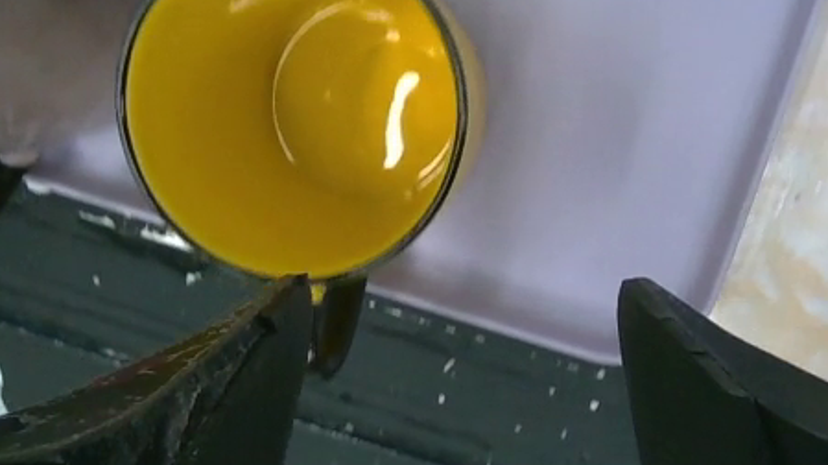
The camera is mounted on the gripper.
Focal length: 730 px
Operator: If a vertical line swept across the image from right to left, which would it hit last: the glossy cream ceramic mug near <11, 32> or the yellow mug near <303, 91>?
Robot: the glossy cream ceramic mug
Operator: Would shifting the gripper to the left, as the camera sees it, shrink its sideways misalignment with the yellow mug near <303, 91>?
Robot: yes
